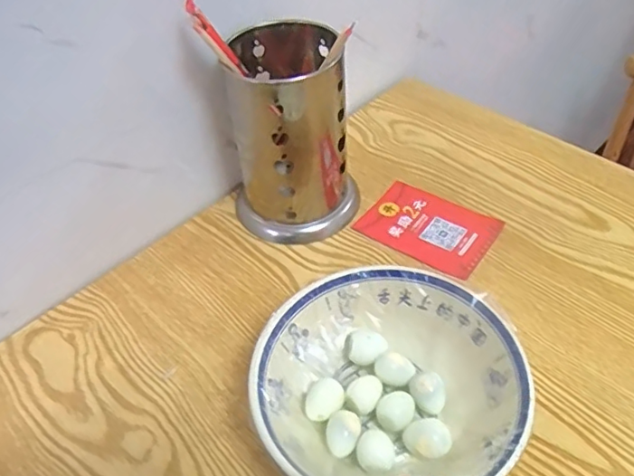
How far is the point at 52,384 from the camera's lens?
43.3 centimetres

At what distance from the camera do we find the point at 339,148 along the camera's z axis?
49.0 centimetres

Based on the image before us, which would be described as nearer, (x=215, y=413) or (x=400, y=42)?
(x=215, y=413)

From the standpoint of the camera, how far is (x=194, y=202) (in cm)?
54.4

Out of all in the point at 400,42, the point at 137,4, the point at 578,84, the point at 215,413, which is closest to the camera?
the point at 215,413

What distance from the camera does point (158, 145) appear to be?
480 millimetres

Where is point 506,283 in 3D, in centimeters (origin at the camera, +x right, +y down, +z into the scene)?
(15.8, 3.8, 47.7)

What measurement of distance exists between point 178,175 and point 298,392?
0.743 feet

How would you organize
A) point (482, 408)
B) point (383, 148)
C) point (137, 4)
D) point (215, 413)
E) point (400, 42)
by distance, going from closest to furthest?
point (482, 408) → point (215, 413) → point (137, 4) → point (383, 148) → point (400, 42)

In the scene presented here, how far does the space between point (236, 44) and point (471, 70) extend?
47.6 centimetres

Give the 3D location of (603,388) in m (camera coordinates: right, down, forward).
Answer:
(0.203, 0.107, 0.408)

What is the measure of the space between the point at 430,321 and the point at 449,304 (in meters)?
0.021

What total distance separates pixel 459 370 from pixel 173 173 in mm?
291

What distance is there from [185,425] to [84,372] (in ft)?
0.319

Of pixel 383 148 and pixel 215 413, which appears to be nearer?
pixel 215 413

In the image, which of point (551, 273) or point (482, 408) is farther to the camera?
point (551, 273)

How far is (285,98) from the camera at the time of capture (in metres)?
0.435

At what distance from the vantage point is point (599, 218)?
52.0 centimetres

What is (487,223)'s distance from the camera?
526 mm

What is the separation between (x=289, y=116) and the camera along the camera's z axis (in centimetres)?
44.4

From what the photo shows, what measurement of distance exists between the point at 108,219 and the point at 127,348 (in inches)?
4.34

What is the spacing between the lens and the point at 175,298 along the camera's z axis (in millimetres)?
481

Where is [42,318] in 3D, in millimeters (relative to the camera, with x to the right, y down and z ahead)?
(-231, 68, 475)
